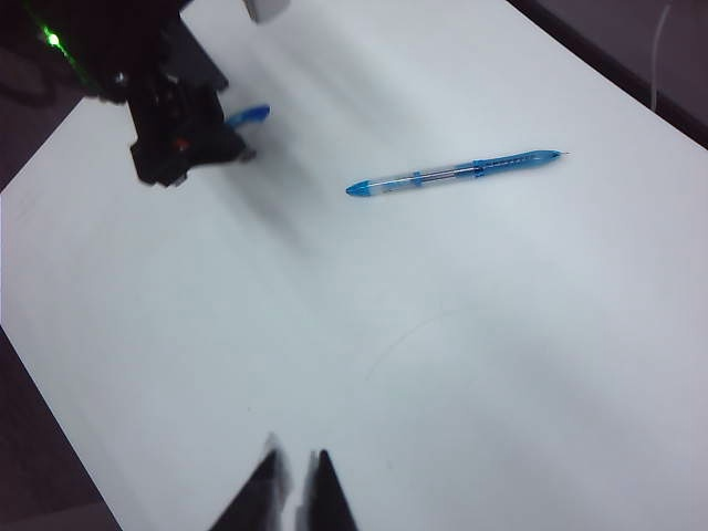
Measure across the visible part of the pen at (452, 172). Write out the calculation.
True size ≈ 14.0 cm
Edge pixels: (346, 191), (561, 154)
Apparent size = √((561 - 346)² + (191 - 154)²) = 218 px
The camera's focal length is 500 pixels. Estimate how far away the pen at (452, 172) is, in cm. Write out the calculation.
Depth = focal length × true size / apparent size = 500 × 14.0 / 218 = 32.1 cm
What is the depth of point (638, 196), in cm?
29.9
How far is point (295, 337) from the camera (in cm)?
34.2
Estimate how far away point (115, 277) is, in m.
0.391
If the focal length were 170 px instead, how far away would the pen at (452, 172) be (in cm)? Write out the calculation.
Depth = focal length × true size / apparent size = 170 × 14.0 / 218 = 10.9 cm
